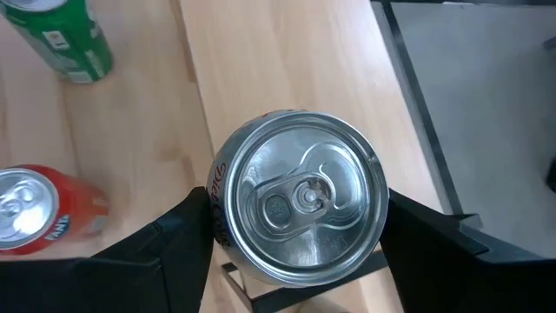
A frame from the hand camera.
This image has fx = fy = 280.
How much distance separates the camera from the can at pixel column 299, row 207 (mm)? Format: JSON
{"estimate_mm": 91}
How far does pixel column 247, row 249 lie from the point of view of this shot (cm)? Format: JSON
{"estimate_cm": 8.6}
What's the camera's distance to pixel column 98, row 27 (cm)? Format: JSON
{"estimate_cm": 28.5}
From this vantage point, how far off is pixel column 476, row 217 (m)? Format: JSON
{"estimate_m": 0.237}
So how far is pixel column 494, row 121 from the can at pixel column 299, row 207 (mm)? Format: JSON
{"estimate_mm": 2196}
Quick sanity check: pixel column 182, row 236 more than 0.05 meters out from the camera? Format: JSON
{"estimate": true}
